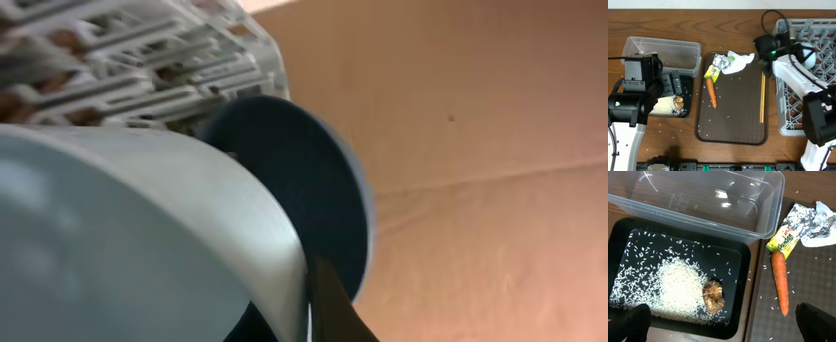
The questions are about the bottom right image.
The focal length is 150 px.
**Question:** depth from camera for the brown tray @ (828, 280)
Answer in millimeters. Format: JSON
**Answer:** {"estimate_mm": 349}

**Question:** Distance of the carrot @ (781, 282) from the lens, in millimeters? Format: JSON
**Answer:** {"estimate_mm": 318}

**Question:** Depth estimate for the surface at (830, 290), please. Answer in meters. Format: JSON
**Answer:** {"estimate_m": 0.346}

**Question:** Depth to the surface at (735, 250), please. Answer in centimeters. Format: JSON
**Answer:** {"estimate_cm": 34.1}

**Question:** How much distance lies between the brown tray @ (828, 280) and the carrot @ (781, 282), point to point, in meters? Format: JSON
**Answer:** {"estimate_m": 0.125}

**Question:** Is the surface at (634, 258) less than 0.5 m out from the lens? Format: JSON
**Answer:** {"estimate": true}

